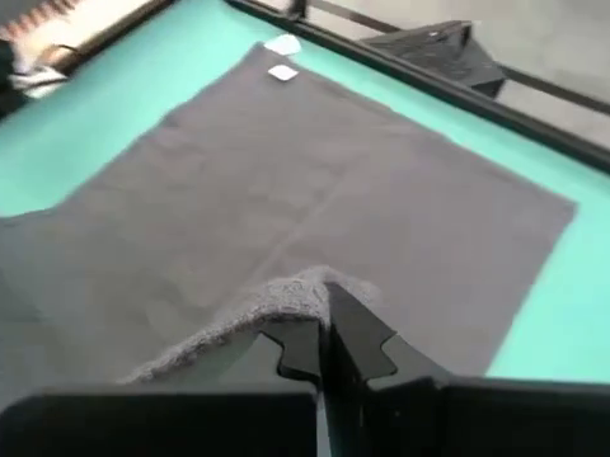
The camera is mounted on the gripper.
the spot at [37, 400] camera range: 0.032 meters
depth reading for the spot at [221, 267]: 0.436 meters
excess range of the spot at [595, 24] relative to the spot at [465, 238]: 1.504 meters
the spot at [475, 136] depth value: 0.540 meters
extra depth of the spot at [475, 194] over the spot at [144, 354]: 0.109 meters
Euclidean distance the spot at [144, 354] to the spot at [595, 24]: 2.394 meters
